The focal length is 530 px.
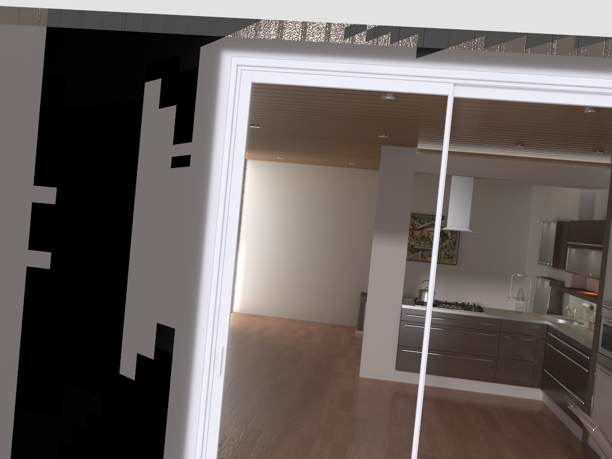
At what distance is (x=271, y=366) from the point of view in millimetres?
6247

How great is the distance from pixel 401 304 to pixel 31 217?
4.18 metres

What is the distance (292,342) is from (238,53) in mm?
5402

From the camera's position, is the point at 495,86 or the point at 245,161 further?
the point at 245,161

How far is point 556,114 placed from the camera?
3.81 metres

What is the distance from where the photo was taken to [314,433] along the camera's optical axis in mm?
4441

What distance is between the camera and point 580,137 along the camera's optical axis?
4.58 meters

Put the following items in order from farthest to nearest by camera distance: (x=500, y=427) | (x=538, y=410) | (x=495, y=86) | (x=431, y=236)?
(x=431, y=236)
(x=538, y=410)
(x=500, y=427)
(x=495, y=86)

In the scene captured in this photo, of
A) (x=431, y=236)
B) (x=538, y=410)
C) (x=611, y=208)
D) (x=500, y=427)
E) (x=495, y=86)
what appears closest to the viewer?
(x=495, y=86)

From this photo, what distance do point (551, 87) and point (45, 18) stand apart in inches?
106

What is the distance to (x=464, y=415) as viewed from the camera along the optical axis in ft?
17.1

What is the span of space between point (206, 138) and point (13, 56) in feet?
3.94

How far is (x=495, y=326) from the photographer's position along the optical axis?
5.87 meters

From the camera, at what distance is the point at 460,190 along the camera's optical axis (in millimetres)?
6083

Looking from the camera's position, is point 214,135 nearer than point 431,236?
Yes

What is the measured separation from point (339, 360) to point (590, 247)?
3.21 meters

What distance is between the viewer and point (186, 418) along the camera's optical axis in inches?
112

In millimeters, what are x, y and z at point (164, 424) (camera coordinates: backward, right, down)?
(-2860, -766, 1053)

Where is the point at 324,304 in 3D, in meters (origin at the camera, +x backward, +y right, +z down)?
(-9.17, 0.33, 1.30)

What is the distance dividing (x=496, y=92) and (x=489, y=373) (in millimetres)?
4118

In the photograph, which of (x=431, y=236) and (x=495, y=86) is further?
(x=431, y=236)

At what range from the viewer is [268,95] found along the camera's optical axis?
4.09 m

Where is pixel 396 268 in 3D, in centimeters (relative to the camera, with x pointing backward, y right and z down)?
(-611, 104, 45)
